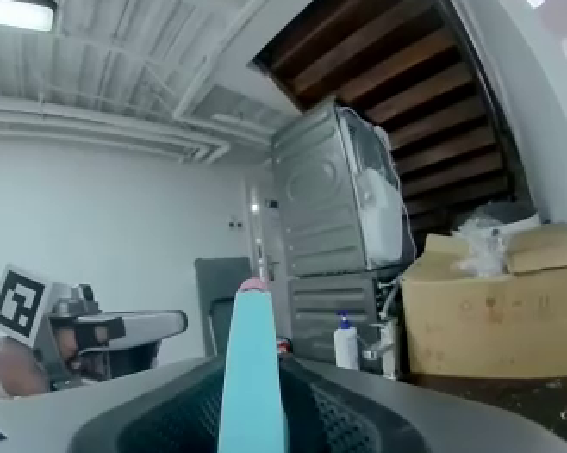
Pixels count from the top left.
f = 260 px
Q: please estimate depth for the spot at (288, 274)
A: 1.40 meters
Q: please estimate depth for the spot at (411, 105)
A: 1.75 meters
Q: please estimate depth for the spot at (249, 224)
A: 3.13 meters
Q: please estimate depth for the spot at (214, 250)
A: 2.75 meters
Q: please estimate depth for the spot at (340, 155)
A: 1.18 meters
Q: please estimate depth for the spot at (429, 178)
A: 2.29 meters
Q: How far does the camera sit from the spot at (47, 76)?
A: 1.47 meters
